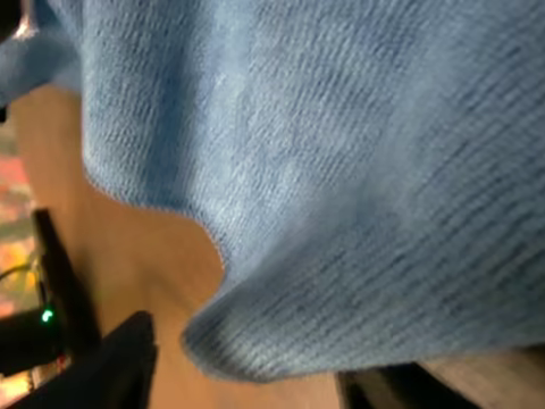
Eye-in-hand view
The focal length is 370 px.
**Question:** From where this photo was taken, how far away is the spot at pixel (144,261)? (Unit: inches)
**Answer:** 8 inches.

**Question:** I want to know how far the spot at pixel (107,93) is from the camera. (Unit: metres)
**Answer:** 0.10 metres.

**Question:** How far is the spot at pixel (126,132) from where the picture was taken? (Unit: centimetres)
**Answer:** 11 centimetres.

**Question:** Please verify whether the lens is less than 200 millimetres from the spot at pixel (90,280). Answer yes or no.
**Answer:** No.

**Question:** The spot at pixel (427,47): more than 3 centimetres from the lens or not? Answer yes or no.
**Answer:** Yes.

